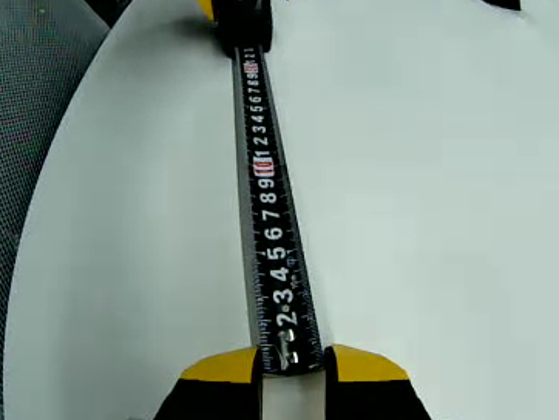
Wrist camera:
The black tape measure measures 2.6cm across.
